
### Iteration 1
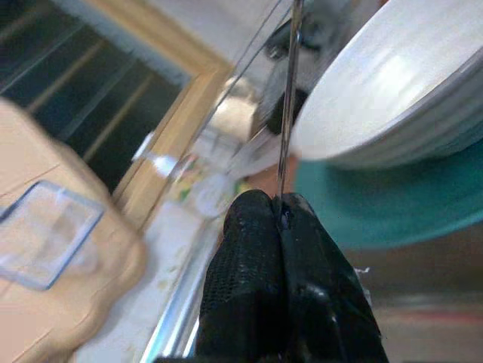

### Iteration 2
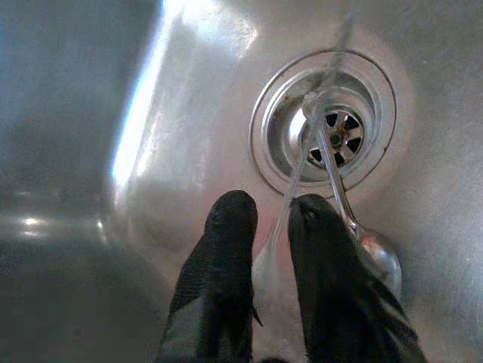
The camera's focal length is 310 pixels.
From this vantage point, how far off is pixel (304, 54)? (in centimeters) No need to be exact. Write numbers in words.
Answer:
twenty-two centimetres
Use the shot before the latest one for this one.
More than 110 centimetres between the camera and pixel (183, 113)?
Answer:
no
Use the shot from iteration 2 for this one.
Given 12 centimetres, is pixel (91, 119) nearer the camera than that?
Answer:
no
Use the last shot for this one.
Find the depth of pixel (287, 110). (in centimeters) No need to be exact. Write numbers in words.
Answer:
twenty-three centimetres
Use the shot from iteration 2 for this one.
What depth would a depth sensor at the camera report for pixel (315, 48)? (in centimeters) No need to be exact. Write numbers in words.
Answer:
twenty-two centimetres
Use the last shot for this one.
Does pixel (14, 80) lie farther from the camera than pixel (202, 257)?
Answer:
yes
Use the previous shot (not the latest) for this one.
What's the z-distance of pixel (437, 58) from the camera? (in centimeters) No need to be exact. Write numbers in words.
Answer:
twenty-one centimetres
